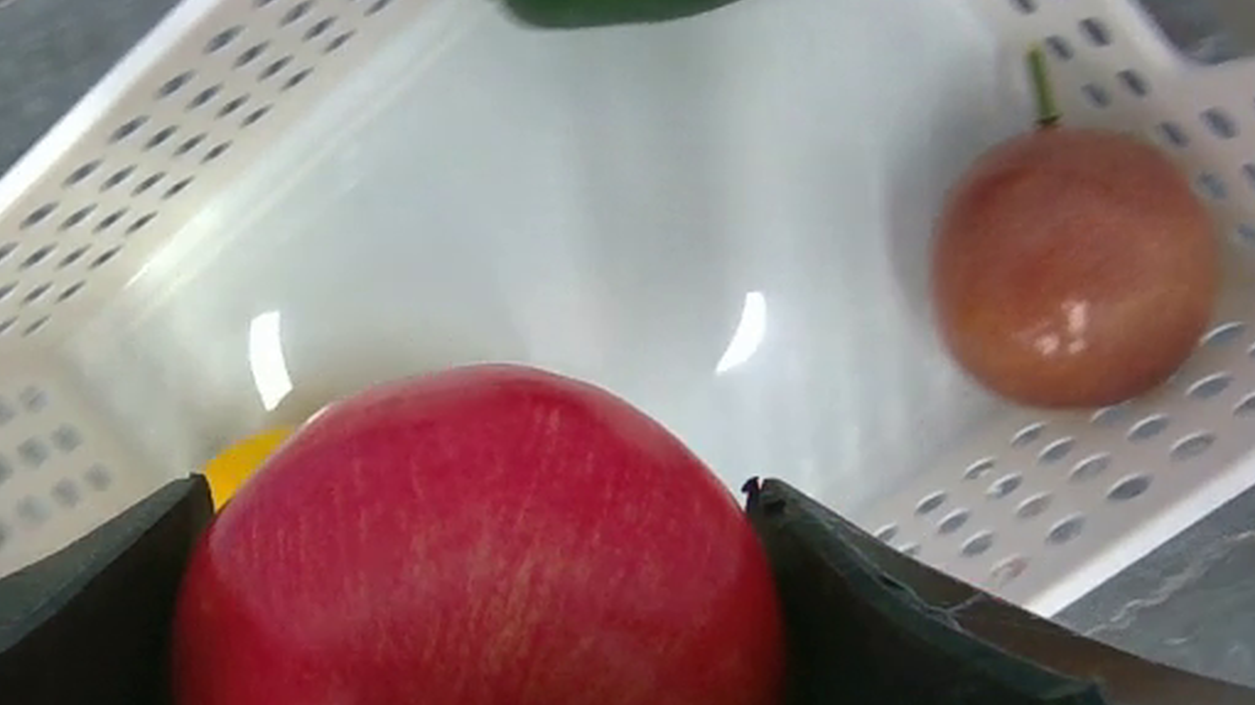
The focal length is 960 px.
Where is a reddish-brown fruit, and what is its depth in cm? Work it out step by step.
Position in the image: (1074, 264)
Endpoints: (1043, 409), (1108, 131)
Apparent size = √((1108 - 1043)² + (409 - 131)²) = 285 px
Actual size ≈ 6.3 cm
Depth = focal length × actual size / apparent size = 960 × 6.3 / 285 = 21.2 cm
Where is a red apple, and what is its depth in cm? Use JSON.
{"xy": [480, 627], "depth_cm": 9.8}
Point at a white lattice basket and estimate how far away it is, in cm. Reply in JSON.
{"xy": [74, 283], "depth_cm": 26.8}
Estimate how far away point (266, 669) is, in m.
0.100
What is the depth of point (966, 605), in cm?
9.6
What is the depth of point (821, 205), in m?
0.262
